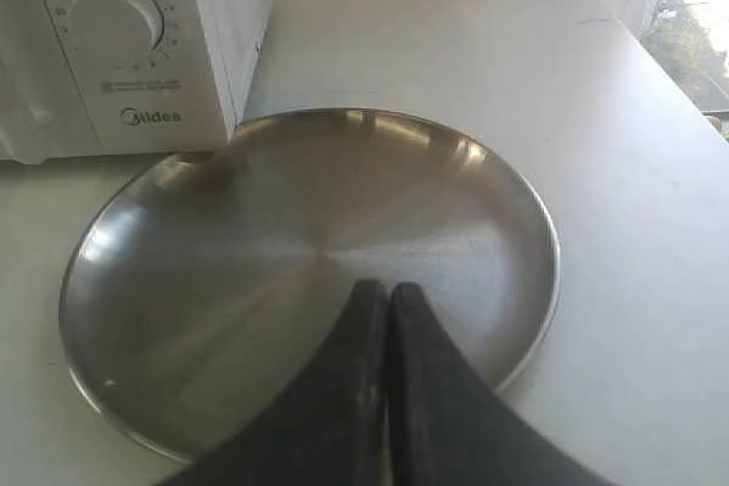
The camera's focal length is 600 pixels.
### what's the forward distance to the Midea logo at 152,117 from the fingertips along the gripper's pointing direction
Approx. 278mm.

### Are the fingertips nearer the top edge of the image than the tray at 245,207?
No.

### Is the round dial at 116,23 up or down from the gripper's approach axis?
Up.

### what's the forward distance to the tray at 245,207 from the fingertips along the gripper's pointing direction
Approx. 247mm.

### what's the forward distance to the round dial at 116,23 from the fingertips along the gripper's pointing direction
Approx. 239mm.

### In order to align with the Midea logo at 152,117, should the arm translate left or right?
Left.

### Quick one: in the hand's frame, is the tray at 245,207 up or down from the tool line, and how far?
84mm down.

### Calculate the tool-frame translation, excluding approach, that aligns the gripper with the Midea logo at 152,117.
149mm to the left, 34mm down.

